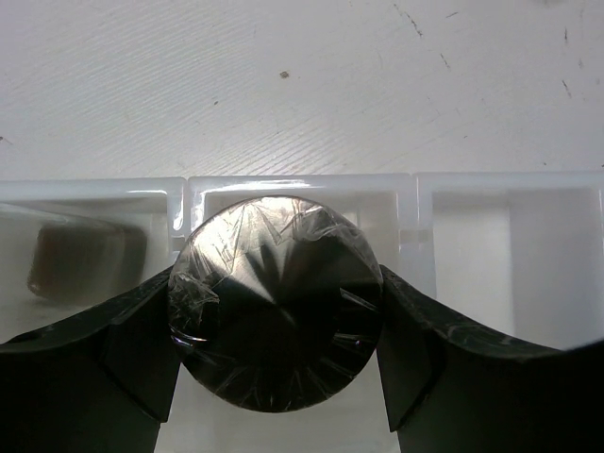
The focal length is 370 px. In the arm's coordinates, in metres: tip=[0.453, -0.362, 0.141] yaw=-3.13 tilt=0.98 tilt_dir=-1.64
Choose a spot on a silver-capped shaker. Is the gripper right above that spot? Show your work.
Silver-capped shaker: at (275, 301)
Where the gripper would land: (281, 271)
Offset right in the image ≈ -0.004 m
Offset up in the image ≈ -0.008 m
Image right, in the arm's axes = (cos(yaw), sin(yaw)) = (cos(-3.13), sin(-3.13)) = (-1.000, -0.012)
Image up, in the arm's axes = (-sin(yaw), cos(yaw)) = (0.012, -1.000)
Move = offset right × image right + offset up × image up = -0.004 × (-1.000, -0.012) + (-0.008) × (0.012, -1.000) = (0.004, 0.008) m
Target = tip + move = (0.453, -0.362) + (0.004, 0.008) = (0.457, -0.354) m
Distance to move = √(0.004² + 0.008²) = 0.009 m
Lined up (within 0.02 m)? 0.009 < 0.02, so yes
